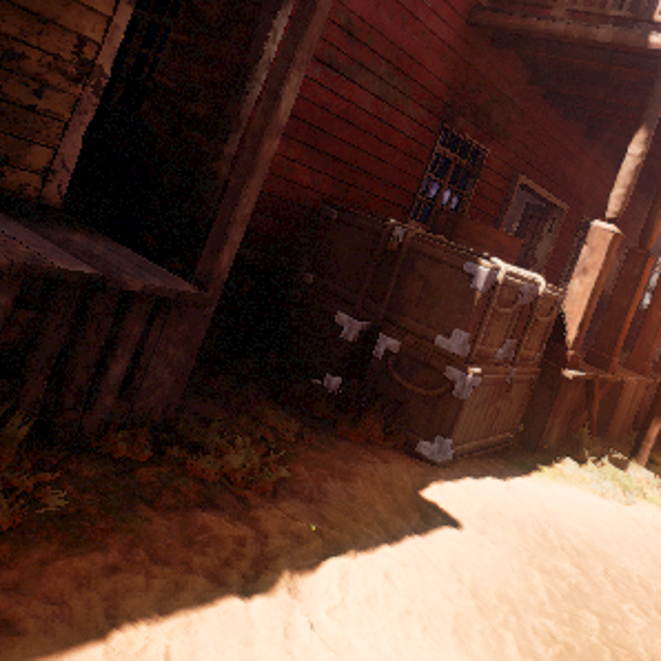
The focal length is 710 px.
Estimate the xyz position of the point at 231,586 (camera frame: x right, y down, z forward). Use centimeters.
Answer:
(-42, 114, 357)

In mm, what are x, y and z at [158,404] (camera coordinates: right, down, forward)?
(-1033, 427, 4715)

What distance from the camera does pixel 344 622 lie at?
141 inches

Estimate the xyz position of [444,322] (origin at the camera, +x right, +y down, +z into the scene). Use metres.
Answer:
(1.03, -0.08, 6.23)

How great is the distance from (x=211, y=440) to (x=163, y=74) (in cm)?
435

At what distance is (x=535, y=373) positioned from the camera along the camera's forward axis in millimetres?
7607

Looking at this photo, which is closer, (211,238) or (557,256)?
(211,238)

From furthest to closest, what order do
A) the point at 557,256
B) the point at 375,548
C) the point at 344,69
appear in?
the point at 557,256
the point at 344,69
the point at 375,548

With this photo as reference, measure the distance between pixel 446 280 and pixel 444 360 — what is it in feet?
2.29

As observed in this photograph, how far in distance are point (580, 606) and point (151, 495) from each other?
2.69 metres

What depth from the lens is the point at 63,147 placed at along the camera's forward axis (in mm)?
5526

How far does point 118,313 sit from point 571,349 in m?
5.16

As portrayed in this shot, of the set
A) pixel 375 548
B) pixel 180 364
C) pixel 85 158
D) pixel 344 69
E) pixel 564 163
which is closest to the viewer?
pixel 375 548

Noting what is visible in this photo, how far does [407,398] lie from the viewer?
253 inches

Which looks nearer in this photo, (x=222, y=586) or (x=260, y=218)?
(x=222, y=586)

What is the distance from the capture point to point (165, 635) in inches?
121

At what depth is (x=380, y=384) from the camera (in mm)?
6577

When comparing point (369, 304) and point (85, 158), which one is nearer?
point (369, 304)

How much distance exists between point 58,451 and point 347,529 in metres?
1.69

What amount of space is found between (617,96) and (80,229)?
7746mm

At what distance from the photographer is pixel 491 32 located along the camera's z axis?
30.0ft

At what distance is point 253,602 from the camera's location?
11.5 ft

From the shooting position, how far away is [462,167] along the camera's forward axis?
10042 mm
